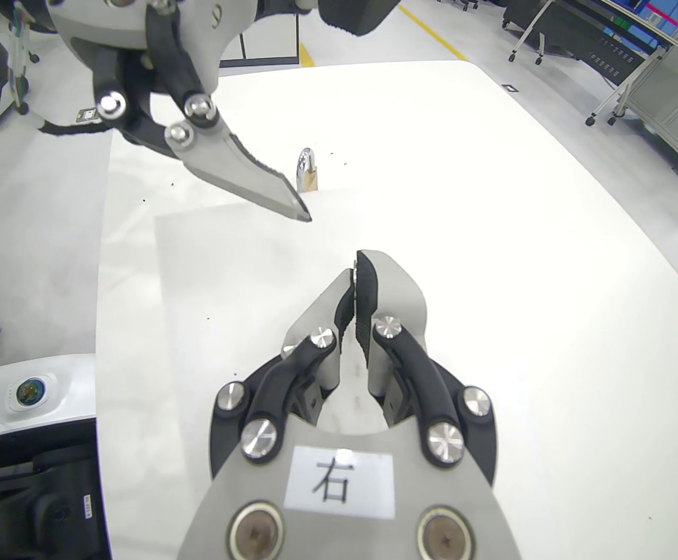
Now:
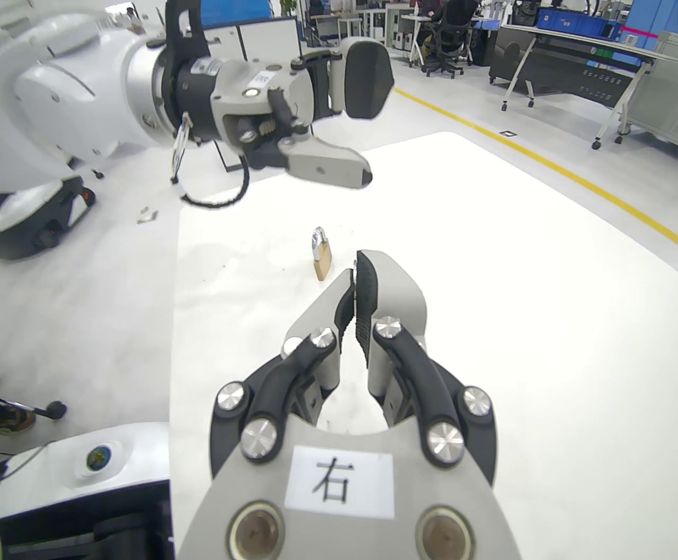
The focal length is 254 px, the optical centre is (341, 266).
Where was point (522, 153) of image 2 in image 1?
hidden
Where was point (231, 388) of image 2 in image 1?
on the gripper
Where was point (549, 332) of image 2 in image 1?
[554, 313]
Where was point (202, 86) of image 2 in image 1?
out of view
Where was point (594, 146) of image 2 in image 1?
[588, 122]
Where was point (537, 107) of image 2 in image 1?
[544, 66]
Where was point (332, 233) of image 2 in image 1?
[321, 158]
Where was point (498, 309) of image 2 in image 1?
[505, 280]
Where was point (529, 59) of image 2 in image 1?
[550, 10]
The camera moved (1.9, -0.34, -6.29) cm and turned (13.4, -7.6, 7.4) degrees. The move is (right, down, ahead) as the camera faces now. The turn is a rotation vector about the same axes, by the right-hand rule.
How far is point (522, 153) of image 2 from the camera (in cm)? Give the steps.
Same point in image 1: hidden, so can't triangulate
Depth by eye ≈ 196.7 cm
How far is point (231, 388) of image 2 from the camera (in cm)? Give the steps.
Same point in image 1: it moves with the camera, so can't triangulate
Depth by eye ≈ 7.0 cm
